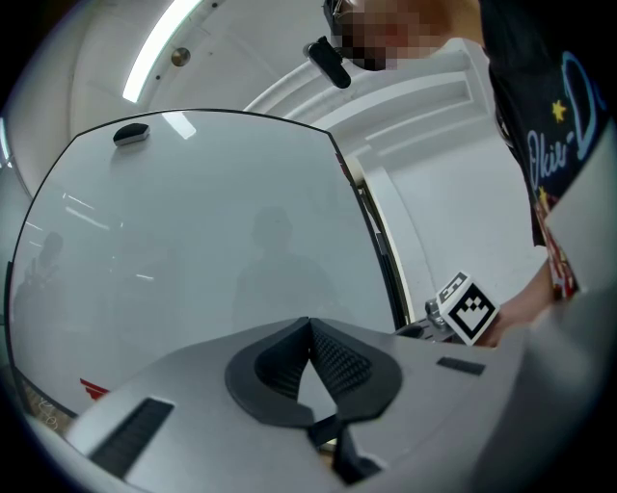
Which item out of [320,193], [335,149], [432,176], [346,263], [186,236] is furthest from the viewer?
[432,176]

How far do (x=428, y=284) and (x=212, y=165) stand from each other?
826 mm

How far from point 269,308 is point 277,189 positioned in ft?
0.852

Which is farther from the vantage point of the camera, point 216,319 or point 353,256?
point 353,256

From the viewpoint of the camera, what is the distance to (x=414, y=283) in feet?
1.696

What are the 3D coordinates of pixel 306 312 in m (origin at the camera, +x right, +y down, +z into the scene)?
(-0.005, 0.122, 0.254)

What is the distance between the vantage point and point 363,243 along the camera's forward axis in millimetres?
370

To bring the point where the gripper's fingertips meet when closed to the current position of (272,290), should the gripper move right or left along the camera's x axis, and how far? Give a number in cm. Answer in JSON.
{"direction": "left", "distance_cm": 7.2}

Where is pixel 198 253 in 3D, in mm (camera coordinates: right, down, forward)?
(-190, 13, 214)

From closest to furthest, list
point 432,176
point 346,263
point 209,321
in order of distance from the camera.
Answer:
point 209,321
point 346,263
point 432,176

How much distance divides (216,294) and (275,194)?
0.237 m

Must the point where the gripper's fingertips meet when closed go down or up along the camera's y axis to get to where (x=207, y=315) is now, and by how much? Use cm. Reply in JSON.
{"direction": "down", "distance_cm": 5.5}

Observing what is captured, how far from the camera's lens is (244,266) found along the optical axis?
0.790 feet

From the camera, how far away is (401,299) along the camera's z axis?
336mm

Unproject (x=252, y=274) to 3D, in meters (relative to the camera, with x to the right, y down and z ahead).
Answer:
(-0.098, 0.050, 0.241)

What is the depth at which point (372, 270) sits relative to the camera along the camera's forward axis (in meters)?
0.348

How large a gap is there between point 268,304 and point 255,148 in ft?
1.311

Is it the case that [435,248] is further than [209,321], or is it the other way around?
[435,248]

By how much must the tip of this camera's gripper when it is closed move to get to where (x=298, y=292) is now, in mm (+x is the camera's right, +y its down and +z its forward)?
(-27, 32, 151)

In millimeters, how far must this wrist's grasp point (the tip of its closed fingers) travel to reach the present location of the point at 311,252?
196

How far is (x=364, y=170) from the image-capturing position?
72.5 centimetres

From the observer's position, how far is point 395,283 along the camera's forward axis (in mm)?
349

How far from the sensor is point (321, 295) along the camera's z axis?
0.907 ft

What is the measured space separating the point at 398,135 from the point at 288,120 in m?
0.710

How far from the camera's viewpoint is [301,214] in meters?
0.326

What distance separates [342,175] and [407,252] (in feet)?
1.382

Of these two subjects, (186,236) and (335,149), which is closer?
(186,236)
